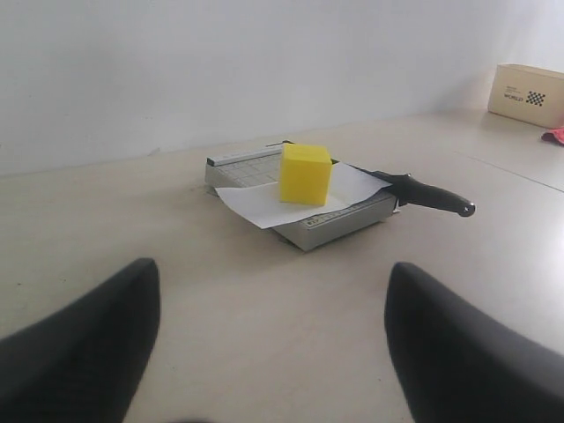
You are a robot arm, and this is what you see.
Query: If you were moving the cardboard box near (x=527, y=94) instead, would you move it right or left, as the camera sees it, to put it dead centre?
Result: Left.
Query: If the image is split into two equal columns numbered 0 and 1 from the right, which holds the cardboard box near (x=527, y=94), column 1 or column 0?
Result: Column 0.
